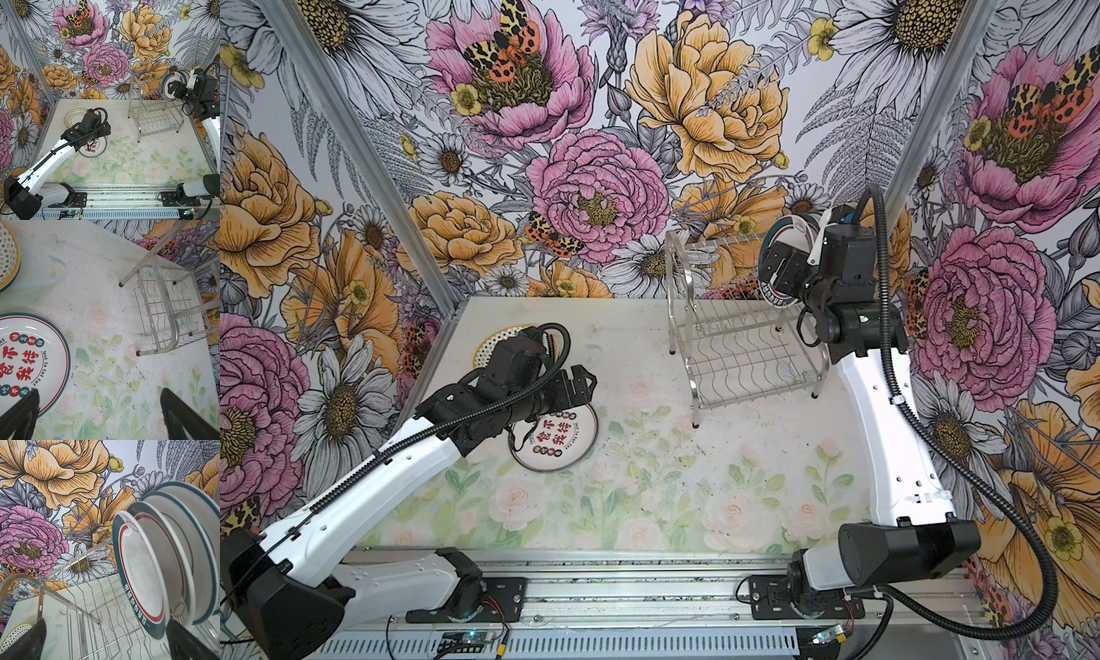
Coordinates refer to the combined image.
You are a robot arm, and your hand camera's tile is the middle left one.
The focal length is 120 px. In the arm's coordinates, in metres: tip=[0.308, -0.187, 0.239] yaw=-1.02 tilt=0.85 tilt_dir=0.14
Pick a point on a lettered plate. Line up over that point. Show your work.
Lettered plate: pixel (5, 364)
Going straight down, the gripper lands at: (61, 377)
Error right in the image ≈ -0.106 m
Error up in the image ≈ 0.025 m
Image right, in the arm's axes = (cos(yaw), sin(yaw)) = (cos(-1.02), sin(-1.02)) = (0.523, -0.852)
Image up, in the arm's axes = (-sin(yaw), cos(yaw)) = (0.852, 0.523)
Move = error right × image right + error up × image up = -0.106 × (0.523, -0.852) + 0.025 × (0.852, 0.523) = (-0.034, 0.103) m
New position = tip + move = (0.308, -0.187) + (-0.034, 0.103) = (0.274, -0.084) m
Distance to move = √((-0.034)² + 0.103²) = 0.108 m
Lined up already (within 0.02 m)? 0.108 ≥ 0.02, so no
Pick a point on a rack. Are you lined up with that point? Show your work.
Rack: pixel (175, 332)
Going straight down, the gripper lands at: (61, 377)
Error right in the image ≈ 0.219 m
Error up in the image ≈ 0.086 m
Image right, in the arm's axes = (cos(yaw), sin(yaw)) = (cos(-1.02), sin(-1.02)) = (0.523, -0.852)
Image up, in the arm's axes = (-sin(yaw), cos(yaw)) = (0.852, 0.523)
Move = error right × image right + error up × image up = 0.219 × (0.523, -0.852) + 0.086 × (0.852, 0.523) = (0.188, -0.142) m
New position = tip + move = (0.308, -0.187) + (0.188, -0.142) = (0.496, -0.329) m
Distance to move = √(0.188² + (-0.142)²) = 0.236 m
Lined up (within 0.02 m)? 0.236 ≥ 0.02, so no
